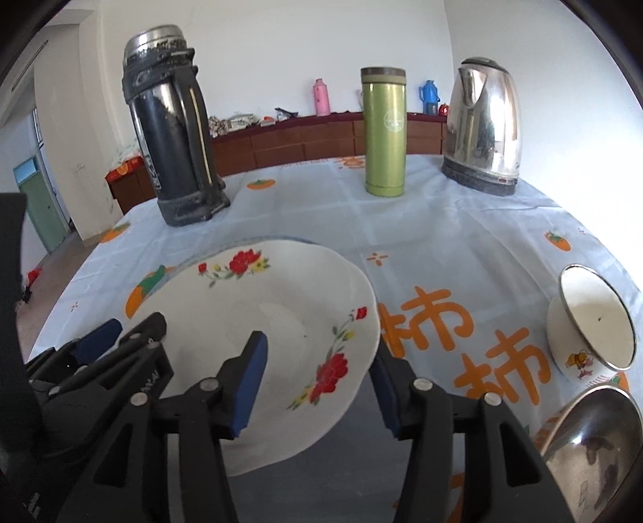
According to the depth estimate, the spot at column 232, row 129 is 1771 millimeters from the camera.
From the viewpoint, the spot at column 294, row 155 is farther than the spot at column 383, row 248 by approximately 1580 millimeters.
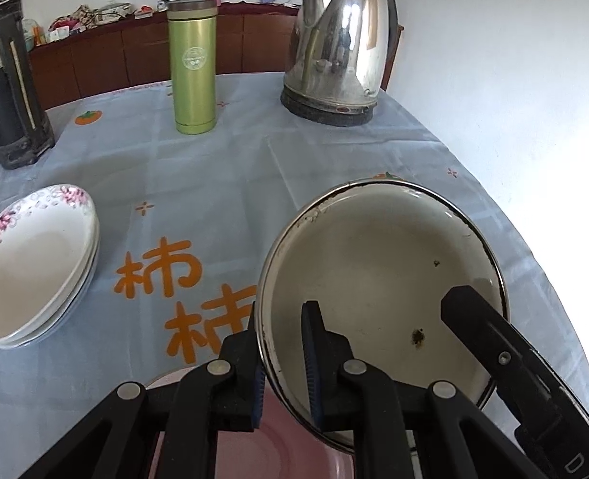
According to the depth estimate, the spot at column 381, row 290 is 131 millimeters from the camera.
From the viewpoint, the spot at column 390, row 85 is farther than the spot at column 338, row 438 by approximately 2017 millimeters.
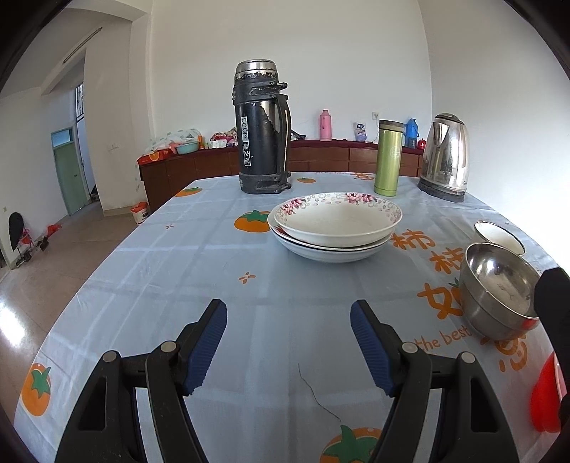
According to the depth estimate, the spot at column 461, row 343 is 142 millimeters from the camera.
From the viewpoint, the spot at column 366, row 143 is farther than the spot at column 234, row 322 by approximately 1871 millimeters.
